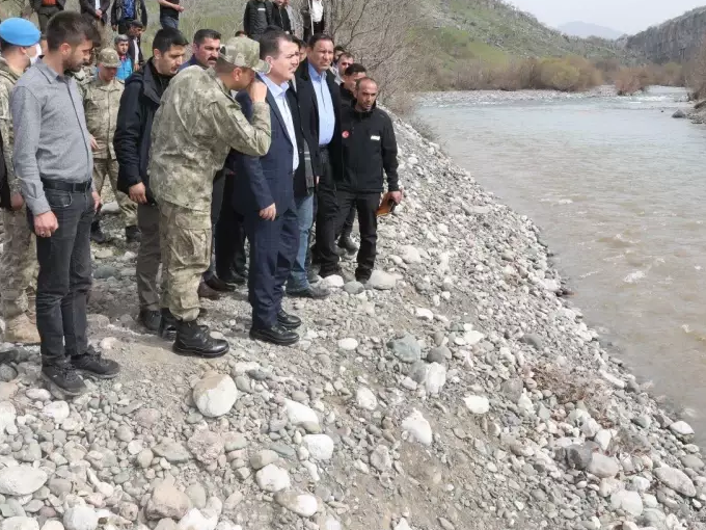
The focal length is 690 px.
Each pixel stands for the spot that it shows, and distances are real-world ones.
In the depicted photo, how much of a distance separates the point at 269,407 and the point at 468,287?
3899mm

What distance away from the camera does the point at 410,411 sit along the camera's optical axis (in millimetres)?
4597

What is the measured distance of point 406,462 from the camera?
4.19 metres

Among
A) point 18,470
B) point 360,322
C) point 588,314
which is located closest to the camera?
point 18,470

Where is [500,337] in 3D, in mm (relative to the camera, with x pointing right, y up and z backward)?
(1313, -636, -6447)

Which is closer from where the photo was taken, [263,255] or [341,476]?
[341,476]

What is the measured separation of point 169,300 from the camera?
4.31 m

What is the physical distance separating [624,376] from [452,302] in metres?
1.73

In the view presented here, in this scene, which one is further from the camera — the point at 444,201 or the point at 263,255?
the point at 444,201

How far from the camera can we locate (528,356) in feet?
20.6

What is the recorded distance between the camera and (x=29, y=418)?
3576 mm

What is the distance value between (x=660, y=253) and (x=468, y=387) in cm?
738

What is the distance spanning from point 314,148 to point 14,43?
7.88ft

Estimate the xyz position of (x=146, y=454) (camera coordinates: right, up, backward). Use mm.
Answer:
(-1048, -957, -3494)

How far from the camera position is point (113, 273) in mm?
5765

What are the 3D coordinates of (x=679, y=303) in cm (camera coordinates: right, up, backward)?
(403, -46, -910)

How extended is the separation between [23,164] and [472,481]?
311cm

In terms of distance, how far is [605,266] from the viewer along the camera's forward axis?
10.5m

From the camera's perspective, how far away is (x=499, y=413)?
5.03 m

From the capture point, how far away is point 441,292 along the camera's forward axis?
6965 millimetres

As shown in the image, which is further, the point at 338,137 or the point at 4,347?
the point at 338,137

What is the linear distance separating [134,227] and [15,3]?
8157mm

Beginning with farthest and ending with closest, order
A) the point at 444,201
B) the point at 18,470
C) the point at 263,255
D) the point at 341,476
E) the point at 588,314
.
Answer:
the point at 444,201 > the point at 588,314 > the point at 263,255 > the point at 341,476 > the point at 18,470
